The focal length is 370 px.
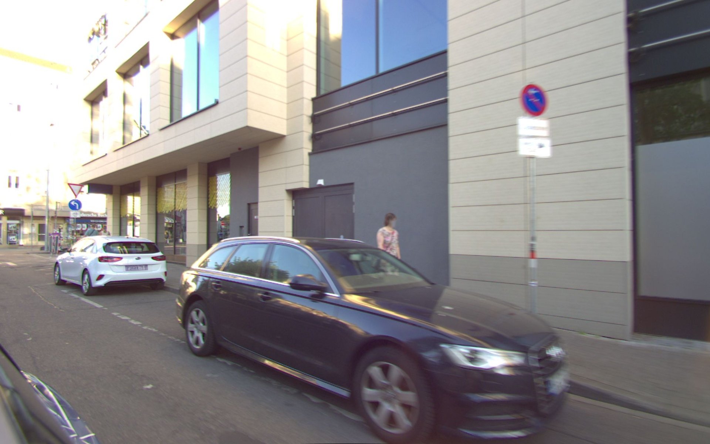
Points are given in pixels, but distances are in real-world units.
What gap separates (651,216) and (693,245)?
0.59m

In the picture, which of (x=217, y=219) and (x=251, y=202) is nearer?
(x=251, y=202)

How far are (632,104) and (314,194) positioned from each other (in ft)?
21.8

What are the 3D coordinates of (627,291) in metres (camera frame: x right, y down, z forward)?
(3.78, 0.93, 5.02)

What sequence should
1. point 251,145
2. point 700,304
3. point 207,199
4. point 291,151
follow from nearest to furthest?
point 700,304 → point 291,151 → point 251,145 → point 207,199

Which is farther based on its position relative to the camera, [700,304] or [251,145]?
[251,145]

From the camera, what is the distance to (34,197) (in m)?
35.7

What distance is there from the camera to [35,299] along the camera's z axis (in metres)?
8.42

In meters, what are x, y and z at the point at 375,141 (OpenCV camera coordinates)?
(0.59, -1.72, 8.22)

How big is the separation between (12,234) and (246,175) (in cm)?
4026

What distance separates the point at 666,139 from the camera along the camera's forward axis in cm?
511

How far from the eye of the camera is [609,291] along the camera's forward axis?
5132 millimetres

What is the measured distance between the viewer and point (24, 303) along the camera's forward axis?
7886 millimetres

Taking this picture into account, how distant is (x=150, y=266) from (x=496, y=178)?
8.44 m

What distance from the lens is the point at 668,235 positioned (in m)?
5.12

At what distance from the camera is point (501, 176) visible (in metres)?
6.18

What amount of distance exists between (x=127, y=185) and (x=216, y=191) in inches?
349

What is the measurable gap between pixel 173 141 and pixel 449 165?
29.7ft

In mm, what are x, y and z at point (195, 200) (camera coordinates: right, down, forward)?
(-5725, -722, 13708)

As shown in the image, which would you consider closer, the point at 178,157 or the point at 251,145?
the point at 251,145

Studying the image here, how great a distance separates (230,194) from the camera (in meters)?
12.8

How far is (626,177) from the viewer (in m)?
5.06

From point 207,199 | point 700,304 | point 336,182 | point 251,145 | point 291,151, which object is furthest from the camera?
point 207,199
